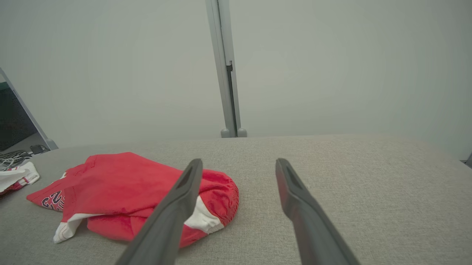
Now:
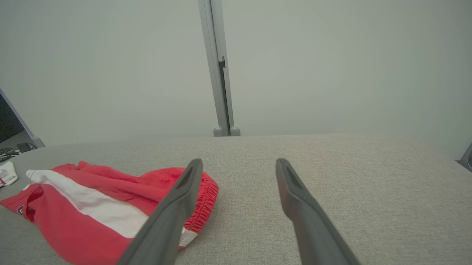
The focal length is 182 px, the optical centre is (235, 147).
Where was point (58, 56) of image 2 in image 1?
[73, 61]
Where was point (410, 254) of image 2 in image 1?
[413, 245]
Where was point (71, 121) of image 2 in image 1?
[83, 124]
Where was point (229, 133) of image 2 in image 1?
[236, 134]
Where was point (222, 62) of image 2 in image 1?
[230, 66]
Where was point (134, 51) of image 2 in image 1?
[145, 56]
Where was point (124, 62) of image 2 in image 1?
[135, 67]
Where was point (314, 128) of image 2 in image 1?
[319, 129]
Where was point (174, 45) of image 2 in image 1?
[183, 51]
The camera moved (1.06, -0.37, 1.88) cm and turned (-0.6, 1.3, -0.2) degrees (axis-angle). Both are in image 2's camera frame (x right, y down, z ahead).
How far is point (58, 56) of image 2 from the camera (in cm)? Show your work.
Match in image 1: (73, 61)
Lens distortion: too large to triangulate
Depth ≈ 66.3 cm
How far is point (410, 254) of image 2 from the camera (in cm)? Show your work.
Match in image 1: (413, 245)
Lens distortion: too large to triangulate
Depth ≈ 17.4 cm
